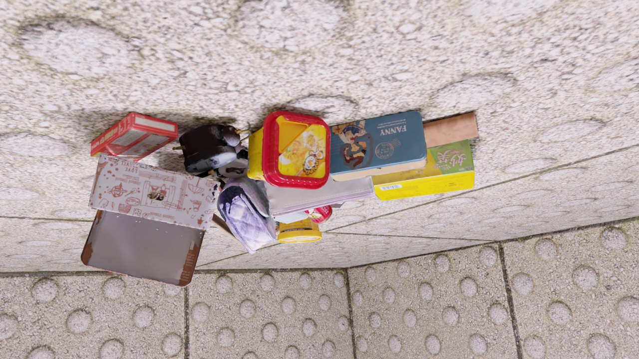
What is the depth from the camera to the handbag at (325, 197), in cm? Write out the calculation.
Edge pixels: (268, 200), (371, 179)
Physical span across the line of sight ≈ 20.5 cm
Span in pixels = √((371 - 268)² + (200 - 179)²) = 105 px
Focal length ≈ 460 px
Depth = focal length · physical span / span in pixels = 460 · 20.5 / 105 = 89.8 cm
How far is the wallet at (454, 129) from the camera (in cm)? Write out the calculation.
Edge pixels: (424, 135), (476, 124)
Physical span across the line of sight ≈ 9.6 cm
Span in pixels = √((476 - 424)² + (135 - 124)²) = 53 px
Depth = focal length · physical span / span in pixels = 460 · 9.6 / 53 = 83.3 cm
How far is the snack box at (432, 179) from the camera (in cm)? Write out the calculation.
Edge pixels: (372, 181), (473, 162)
Physical span across the line of sight ≈ 21.5 cm
Span in pixels = √((473 - 372)² + (181 - 162)²) = 103 px
Depth = focal length · physical span / span in pixels = 460 · 21.5 / 103 = 96.0 cm
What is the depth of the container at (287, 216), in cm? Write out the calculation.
Edge pixels: (255, 181), (306, 218)
Physical span across the line of sight ≈ 14.6 cm
Span in pixels = √((306 - 255)² + (218 - 181)²) = 63 px
Depth = focal length · physical span / span in pixels = 460 · 14.6 / 63 = 106.6 cm
